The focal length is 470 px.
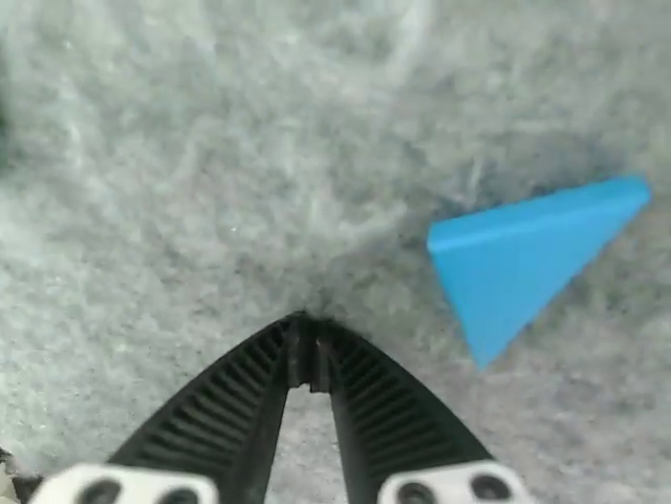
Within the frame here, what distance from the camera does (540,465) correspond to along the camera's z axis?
0.133 m

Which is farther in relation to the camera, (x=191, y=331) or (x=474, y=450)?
(x=191, y=331)

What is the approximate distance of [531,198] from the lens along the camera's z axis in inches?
3.43

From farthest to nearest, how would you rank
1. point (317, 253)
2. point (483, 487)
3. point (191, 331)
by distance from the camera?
point (191, 331) > point (317, 253) > point (483, 487)

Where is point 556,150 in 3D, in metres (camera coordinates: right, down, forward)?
(0.038, -0.016, 0.082)

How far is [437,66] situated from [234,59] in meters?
0.035

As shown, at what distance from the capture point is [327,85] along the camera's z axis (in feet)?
0.273

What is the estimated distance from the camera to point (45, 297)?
0.136 m

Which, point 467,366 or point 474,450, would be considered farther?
point 467,366

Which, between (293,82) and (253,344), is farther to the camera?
(253,344)

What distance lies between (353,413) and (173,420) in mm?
34

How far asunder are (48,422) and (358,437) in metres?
0.146

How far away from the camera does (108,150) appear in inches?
3.99

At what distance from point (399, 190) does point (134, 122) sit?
2.15 inches

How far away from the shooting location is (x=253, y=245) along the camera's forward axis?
0.108m

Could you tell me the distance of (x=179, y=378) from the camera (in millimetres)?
145

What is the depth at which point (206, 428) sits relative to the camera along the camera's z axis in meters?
0.088

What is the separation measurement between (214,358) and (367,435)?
6.2 cm

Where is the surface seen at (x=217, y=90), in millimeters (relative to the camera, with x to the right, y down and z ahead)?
(-21, -29, 88)

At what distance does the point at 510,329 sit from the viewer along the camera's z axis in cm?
9.4

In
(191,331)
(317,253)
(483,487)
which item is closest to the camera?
(483,487)

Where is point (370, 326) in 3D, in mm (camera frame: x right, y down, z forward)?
(10, 19, 115)
